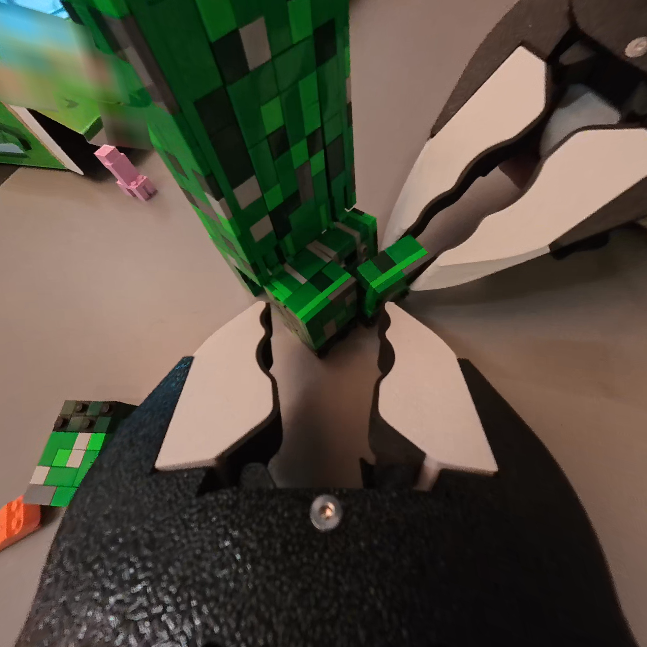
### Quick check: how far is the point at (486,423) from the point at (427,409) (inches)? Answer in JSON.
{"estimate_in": 0.6}

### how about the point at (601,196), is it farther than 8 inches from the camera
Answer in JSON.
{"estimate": false}

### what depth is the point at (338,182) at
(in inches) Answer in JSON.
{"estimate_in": 4.9}

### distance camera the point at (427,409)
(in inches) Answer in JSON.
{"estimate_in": 2.9}

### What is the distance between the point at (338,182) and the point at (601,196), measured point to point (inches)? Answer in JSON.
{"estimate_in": 3.9}

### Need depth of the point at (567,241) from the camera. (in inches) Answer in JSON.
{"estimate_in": 4.0}

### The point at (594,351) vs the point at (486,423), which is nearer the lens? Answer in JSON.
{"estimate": "point at (486,423)"}

